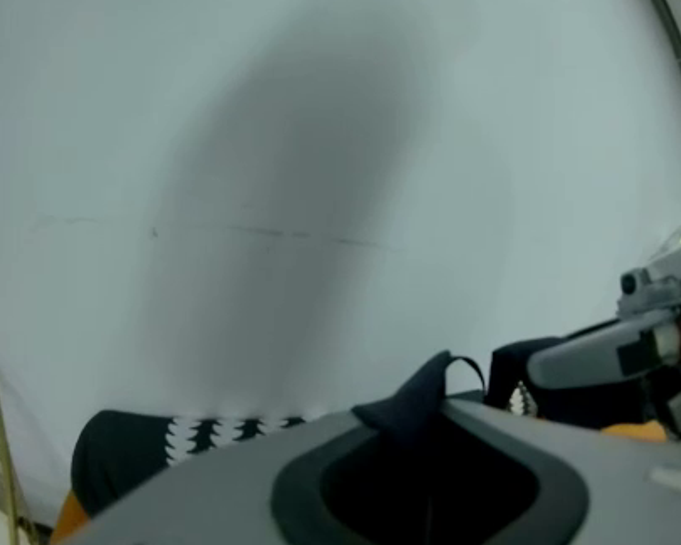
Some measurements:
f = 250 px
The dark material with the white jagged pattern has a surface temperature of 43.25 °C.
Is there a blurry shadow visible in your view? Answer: Yes, a soft dark shadow falls across the pale surface.
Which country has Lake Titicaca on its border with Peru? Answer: Bolivia shares Lake Titicaca with Peru.
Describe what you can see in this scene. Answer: A large pale surface with a soft shadow and a thin broken line of marks fills most of the view. Along the bottom there is a grey and black object with a dark opening, next to dark material with a white jagged pattern and bits of orange. A grey mechanical-looking part sticks in from the right.
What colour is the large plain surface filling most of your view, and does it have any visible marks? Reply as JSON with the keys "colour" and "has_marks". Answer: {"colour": "pale grey-white", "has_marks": true}
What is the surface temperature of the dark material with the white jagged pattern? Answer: Its surface temperature is 43.25 °C.
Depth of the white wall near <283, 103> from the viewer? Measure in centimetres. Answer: The camera is 33.0 centimeters from the white wall near <283, 103>.
